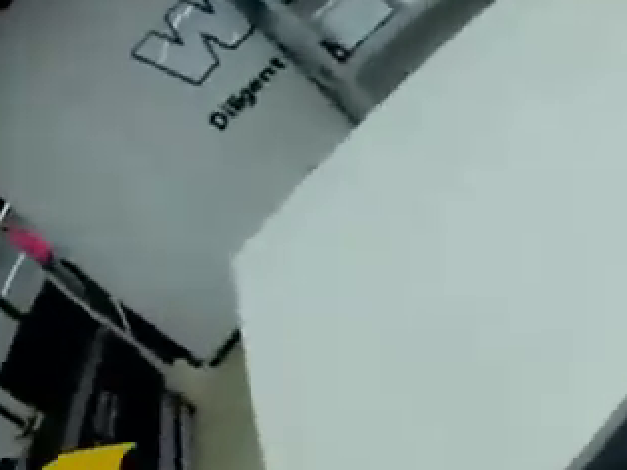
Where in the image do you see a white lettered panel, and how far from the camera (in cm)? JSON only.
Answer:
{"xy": [137, 85], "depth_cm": 218.3}

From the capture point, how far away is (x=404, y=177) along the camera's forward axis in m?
0.544

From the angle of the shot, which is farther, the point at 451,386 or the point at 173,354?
the point at 173,354

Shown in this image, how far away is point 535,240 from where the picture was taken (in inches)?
11.95

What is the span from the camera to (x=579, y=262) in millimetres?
256

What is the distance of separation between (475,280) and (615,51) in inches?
13.29

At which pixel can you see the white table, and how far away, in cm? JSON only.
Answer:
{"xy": [501, 246], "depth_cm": 32.9}

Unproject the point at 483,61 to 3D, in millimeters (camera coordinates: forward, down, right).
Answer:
(630, -297, 272)

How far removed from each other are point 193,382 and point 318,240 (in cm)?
201.5

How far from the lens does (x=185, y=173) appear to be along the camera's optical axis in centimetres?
236.4

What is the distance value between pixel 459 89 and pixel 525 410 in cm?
53.4

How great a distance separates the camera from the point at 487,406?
241mm

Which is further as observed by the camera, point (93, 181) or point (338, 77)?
point (93, 181)

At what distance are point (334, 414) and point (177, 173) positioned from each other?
2.218 meters

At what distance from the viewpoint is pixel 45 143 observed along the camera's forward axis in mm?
2060

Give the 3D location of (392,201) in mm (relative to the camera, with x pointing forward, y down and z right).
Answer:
(527, -42, 99)

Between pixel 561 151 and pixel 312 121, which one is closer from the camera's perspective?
pixel 561 151

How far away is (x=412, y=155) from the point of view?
1.886ft

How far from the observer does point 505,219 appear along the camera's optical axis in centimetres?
34.6
